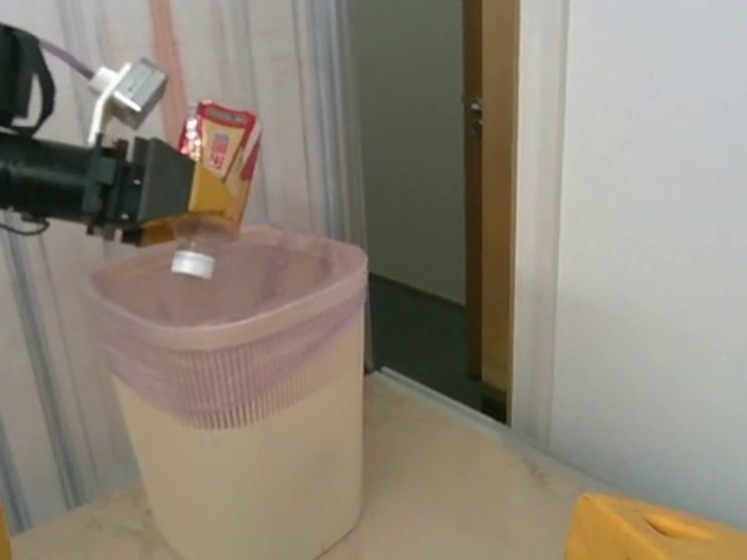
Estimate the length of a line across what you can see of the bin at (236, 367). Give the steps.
True size ~ 23.5 cm
Opposite edges: (131, 435), (360, 380)
Size in the image = sqrt((360 - 131)**2 + (435 - 380)**2) = 236 px
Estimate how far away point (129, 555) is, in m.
0.751
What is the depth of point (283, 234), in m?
0.786
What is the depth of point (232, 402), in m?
0.594
